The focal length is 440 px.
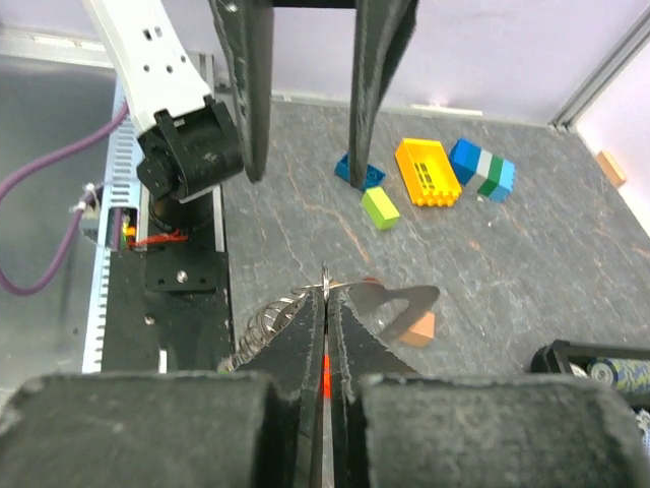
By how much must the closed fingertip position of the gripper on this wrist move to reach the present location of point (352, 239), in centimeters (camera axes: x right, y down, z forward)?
(3.4, -2.3, 39.6)

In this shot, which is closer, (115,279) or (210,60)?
(115,279)

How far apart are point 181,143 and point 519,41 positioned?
0.643 m

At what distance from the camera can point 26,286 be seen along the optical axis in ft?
1.336

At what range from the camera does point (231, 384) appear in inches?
1.31

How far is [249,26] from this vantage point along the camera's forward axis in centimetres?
12.8

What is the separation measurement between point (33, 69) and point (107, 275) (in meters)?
0.325

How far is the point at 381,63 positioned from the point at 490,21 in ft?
2.283

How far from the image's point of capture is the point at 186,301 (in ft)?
1.439

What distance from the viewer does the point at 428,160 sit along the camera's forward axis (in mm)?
637

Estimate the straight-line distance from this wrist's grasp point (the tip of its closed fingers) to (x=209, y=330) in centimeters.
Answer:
30.9

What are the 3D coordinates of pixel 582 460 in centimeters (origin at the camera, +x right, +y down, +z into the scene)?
(1.8, 1.5, 2.9)

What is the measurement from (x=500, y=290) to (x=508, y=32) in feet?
1.474

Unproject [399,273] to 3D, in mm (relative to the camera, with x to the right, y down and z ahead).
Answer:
(91, 37, 534)

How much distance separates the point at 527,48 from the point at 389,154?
1.130 feet

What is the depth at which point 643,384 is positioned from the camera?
17.87 inches

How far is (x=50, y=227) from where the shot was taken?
447 mm

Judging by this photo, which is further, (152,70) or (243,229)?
(243,229)

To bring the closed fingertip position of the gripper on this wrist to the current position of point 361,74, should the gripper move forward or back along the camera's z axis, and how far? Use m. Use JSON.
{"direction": "back", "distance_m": 0.018}

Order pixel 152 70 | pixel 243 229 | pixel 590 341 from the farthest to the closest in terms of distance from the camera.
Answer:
pixel 590 341 → pixel 243 229 → pixel 152 70

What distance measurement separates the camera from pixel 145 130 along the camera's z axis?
0.377 m

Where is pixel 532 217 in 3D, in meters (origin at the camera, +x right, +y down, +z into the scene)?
(0.320, -0.041, 0.669)

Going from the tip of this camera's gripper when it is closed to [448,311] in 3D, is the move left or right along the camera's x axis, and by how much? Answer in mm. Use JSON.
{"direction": "right", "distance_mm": 147}

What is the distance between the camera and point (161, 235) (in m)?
0.462

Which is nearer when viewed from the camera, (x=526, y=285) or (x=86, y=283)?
(x=86, y=283)

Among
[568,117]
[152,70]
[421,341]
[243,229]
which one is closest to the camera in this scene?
[152,70]

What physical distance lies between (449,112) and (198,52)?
0.443m
